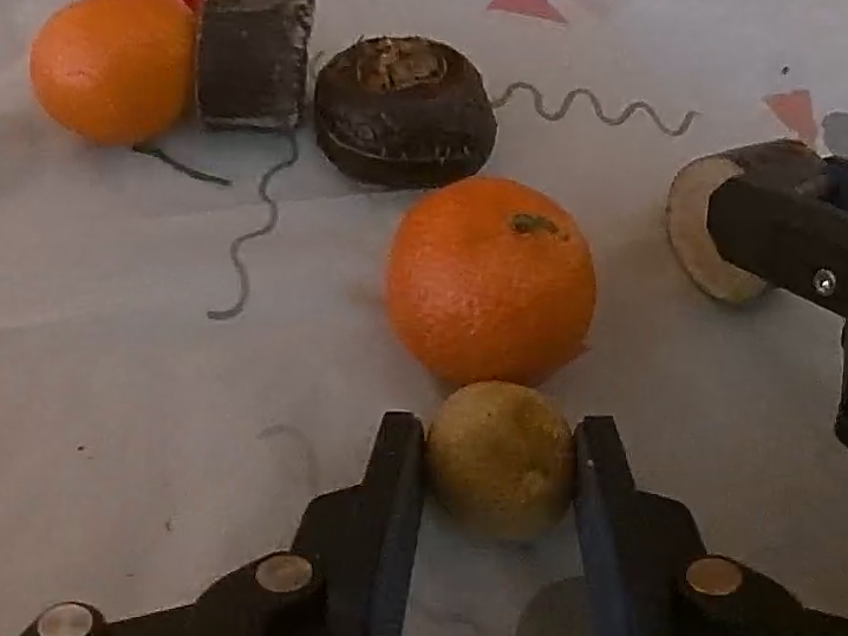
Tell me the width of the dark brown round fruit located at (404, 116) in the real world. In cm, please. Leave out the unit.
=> 4.1
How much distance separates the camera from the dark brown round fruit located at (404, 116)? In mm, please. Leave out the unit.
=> 154
